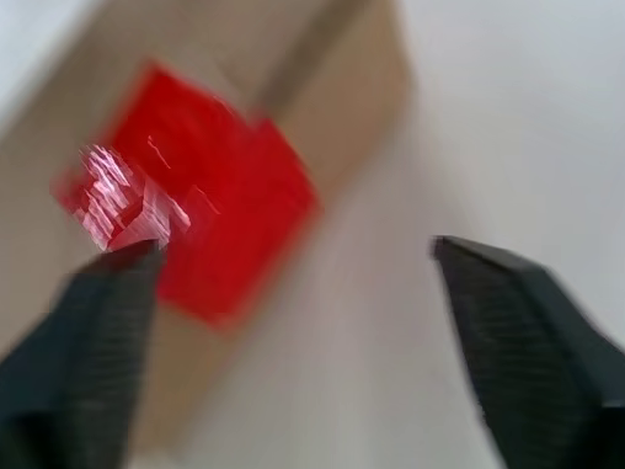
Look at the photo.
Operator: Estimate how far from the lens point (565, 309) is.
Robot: I'd say 70 mm.
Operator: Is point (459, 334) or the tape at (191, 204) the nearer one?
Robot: The nearer one is point (459, 334).
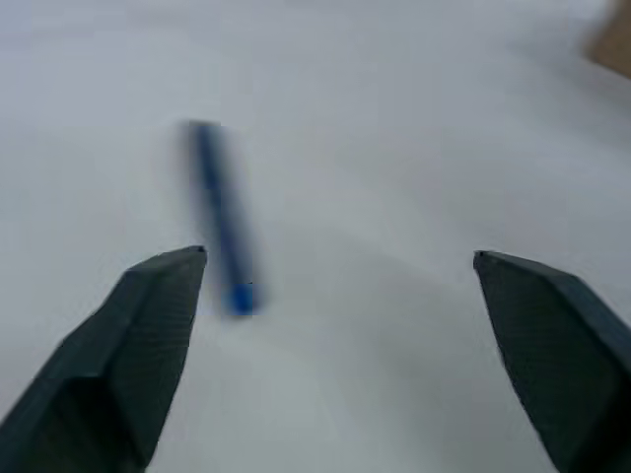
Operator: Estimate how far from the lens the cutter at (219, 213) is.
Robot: I'd say 172 mm.
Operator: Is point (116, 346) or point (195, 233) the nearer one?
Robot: The nearer one is point (116, 346).
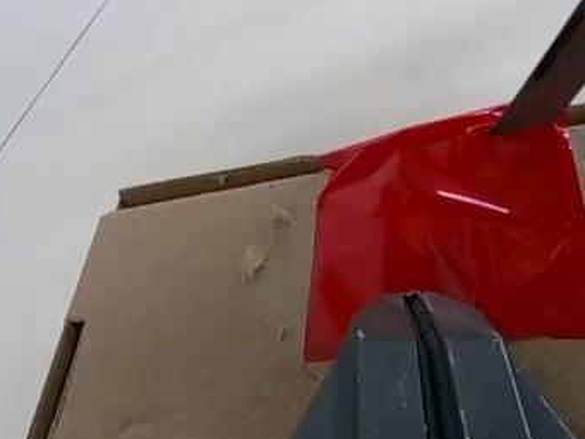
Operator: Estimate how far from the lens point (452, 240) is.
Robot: I'd say 107 mm.
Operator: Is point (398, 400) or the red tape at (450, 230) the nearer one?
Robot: The nearer one is point (398, 400).
